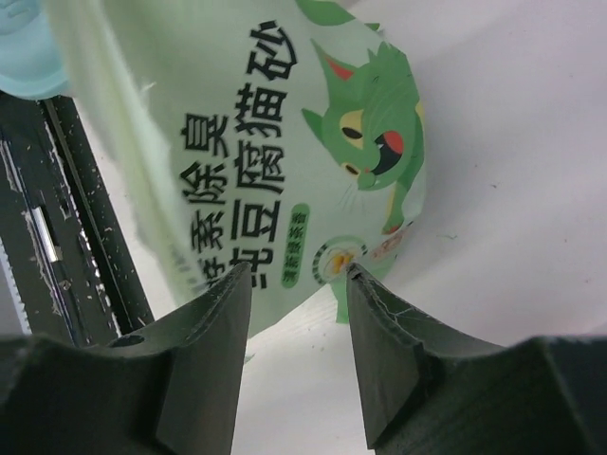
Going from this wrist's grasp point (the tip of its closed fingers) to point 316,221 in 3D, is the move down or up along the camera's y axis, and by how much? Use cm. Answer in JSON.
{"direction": "up", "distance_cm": 2.1}

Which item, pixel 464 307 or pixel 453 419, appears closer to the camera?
pixel 453 419

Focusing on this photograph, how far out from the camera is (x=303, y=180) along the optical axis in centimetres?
20.4

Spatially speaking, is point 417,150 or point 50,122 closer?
point 417,150

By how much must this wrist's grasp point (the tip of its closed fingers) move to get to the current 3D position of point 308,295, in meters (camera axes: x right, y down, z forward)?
(0.005, 0.024, 0.077)

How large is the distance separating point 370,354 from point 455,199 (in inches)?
10.15

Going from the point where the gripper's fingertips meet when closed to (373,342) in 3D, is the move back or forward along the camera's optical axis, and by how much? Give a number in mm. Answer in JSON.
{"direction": "back", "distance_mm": 51}

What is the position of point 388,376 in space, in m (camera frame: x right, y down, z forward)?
(0.019, 0.033, 0.082)

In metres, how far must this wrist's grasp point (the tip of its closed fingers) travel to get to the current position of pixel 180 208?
0.064

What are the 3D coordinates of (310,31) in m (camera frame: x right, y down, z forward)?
(0.004, -0.107, 0.200)

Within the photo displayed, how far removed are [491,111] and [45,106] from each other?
0.491m

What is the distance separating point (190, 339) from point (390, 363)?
0.043 metres

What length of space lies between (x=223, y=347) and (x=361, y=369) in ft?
0.150

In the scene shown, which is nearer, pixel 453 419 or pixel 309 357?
pixel 453 419

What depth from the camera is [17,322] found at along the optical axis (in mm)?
435

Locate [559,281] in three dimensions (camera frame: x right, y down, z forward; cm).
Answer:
(21.1, 4.3, 30.2)

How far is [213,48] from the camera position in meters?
0.170

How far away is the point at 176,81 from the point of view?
0.160 metres

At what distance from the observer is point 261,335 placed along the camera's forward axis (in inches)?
14.36

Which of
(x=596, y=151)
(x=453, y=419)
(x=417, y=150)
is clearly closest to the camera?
(x=453, y=419)

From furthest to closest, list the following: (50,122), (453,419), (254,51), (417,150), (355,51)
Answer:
(50,122)
(417,150)
(355,51)
(254,51)
(453,419)

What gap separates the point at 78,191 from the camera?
42.9 cm

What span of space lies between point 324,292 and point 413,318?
263 mm

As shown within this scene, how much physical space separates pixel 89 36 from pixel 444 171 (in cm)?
28.0

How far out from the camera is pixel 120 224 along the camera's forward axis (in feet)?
1.340

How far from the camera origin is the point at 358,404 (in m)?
0.338

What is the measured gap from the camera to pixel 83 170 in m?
0.427
